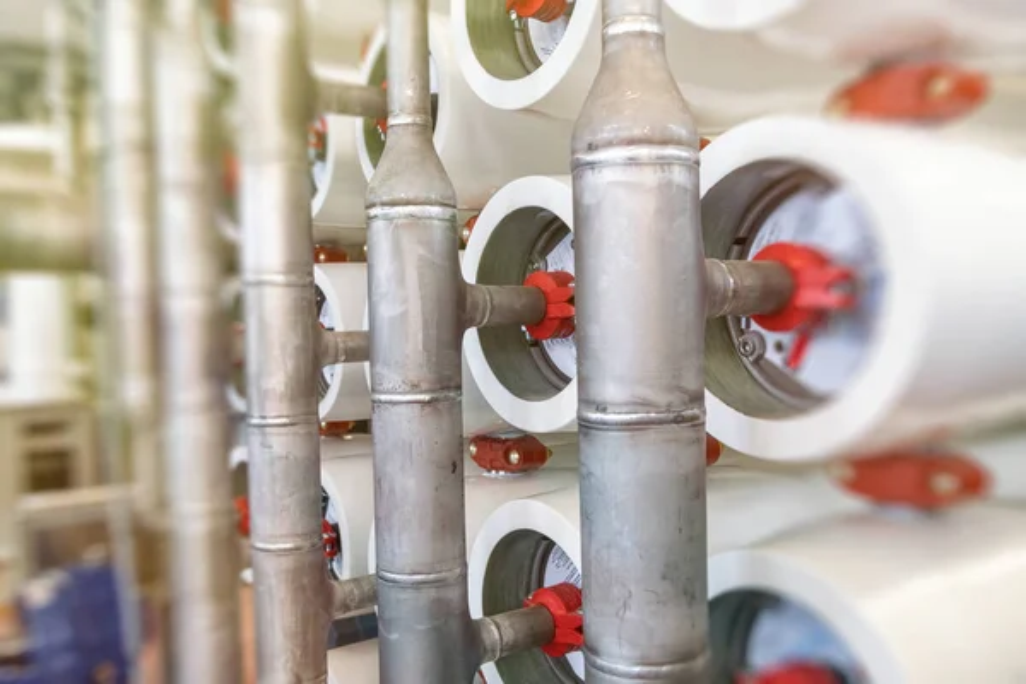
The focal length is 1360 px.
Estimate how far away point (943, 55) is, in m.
0.936
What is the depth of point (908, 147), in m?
0.928
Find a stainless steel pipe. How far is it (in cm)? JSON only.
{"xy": [746, 288], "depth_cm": 103.0}
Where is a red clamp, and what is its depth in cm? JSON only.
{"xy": [913, 93], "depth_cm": 92.9}
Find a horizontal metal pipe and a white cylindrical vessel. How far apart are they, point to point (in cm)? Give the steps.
Horizontal metal pipe: at (501, 305), depth: about 126.3 cm
White cylindrical vessel: at (508, 262), depth: about 139.2 cm
Gap in the image plane: about 4.8 cm
Depth gap = 139.2 - 126.3 = 12.9 cm
Straight-line distance = sqrt(gap in the image plane^2 + depth gap^2) = sqrt(4.8^2 + 12.9^2) = 13.8 cm
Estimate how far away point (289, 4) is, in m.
1.077
